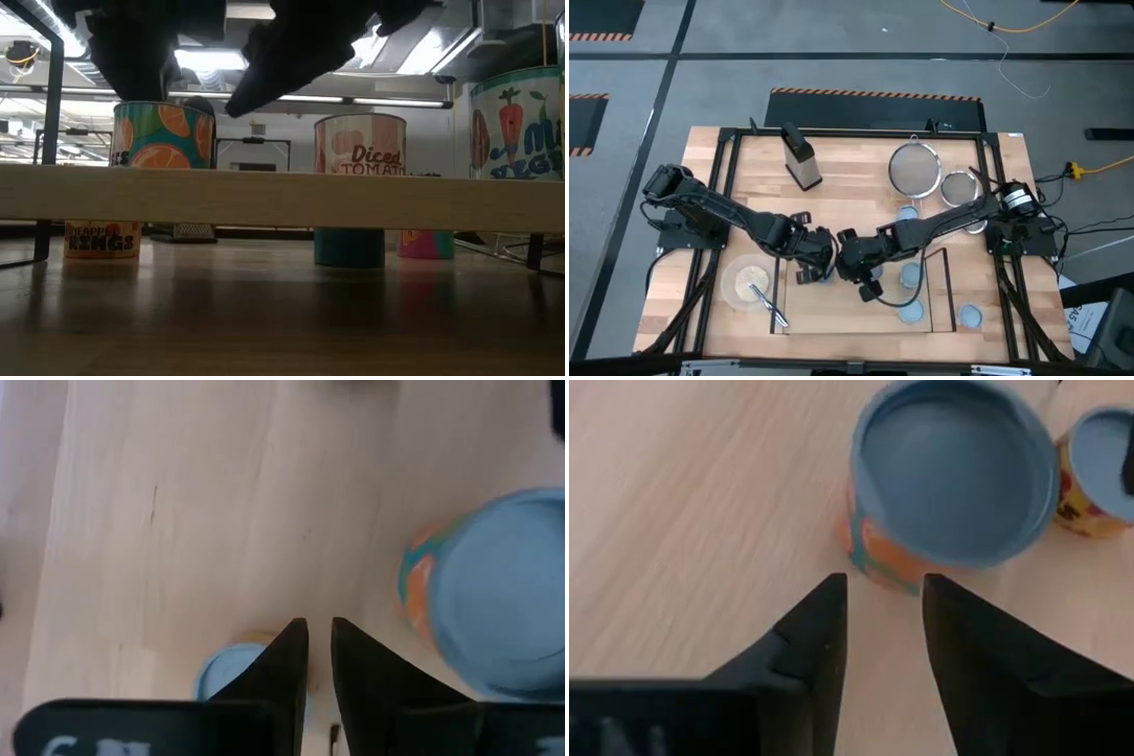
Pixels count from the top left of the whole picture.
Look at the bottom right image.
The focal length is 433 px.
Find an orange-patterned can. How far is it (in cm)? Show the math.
Location: (953, 484)
Edges: (852, 479), (1059, 486)
Size in the image = √((1059 − 852)² + (486 − 479)²) = 207 px
True size ≈ 6.2 cm
Depth = focal length × true size ÷ size in the image = 433 × 6.2 ÷ 207 = 13.0 cm
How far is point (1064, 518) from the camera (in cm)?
23.1
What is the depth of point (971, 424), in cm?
13.9
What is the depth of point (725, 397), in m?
0.190
